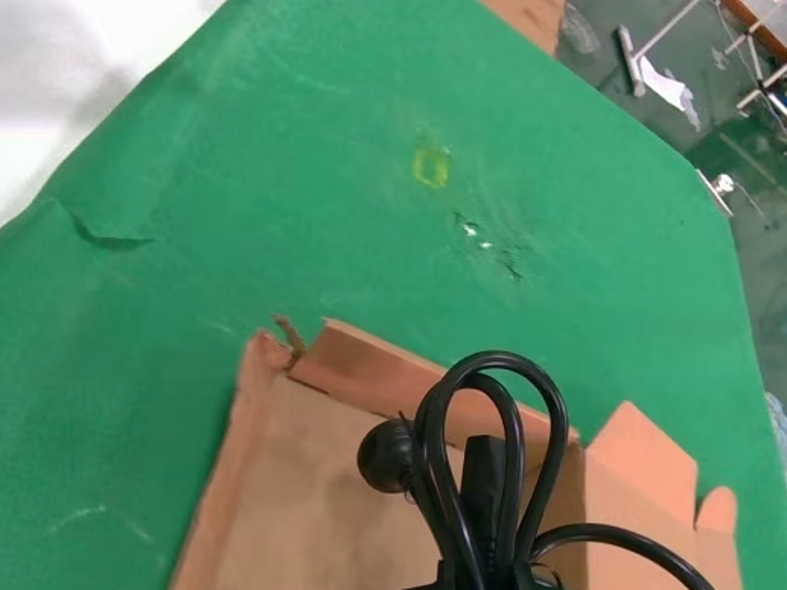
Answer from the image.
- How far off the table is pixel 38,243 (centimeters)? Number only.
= 1.7
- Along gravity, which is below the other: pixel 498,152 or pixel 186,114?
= pixel 498,152
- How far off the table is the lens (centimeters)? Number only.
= 29.5
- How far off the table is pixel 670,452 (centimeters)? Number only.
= 3.3
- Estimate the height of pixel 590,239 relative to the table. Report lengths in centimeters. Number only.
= 0.0
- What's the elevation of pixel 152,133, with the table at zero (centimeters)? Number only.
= 2.4
